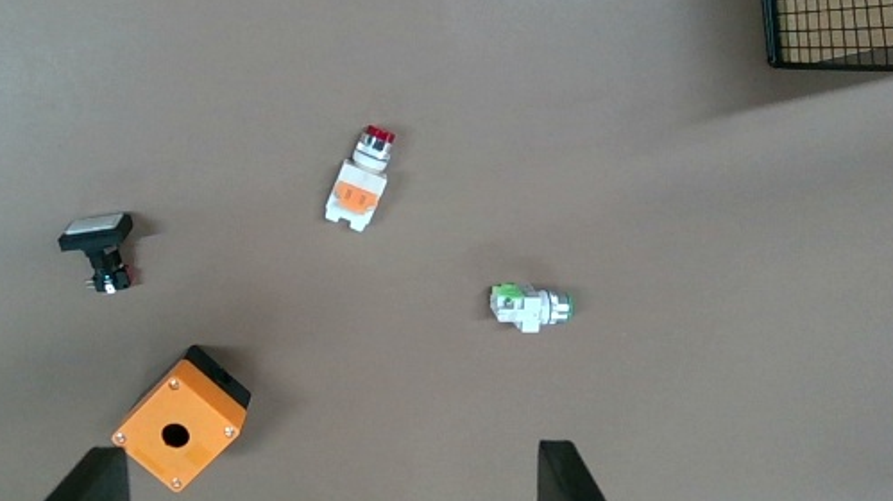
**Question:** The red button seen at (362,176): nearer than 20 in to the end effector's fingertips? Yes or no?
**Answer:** yes

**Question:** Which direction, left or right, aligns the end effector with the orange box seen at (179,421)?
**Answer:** left

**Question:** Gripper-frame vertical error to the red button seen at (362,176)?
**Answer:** 1.8 in up

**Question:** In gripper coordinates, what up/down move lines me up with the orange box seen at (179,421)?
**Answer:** 5.8 in down

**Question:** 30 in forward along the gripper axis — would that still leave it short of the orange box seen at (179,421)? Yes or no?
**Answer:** no

